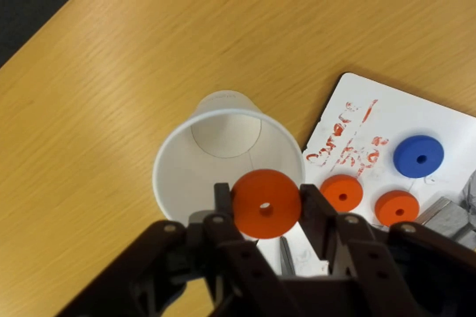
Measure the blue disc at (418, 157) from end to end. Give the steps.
Physical span ≈ 3.7 cm
Endpoints: (418, 135), (418, 178)
Span in pixels = 178 - 135 = 43 px
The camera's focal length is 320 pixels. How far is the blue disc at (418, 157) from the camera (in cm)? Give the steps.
Distance from the camera = focal length * physical span / span in pixels = 320 * 3.7 / 43 = 27.5 cm
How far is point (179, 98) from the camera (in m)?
0.279
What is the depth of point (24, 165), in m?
0.317
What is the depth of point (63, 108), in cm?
28.9
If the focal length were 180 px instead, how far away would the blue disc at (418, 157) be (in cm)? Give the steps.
Distance from the camera = focal length * physical span / span in pixels = 180 * 3.7 / 43 = 15.5 cm
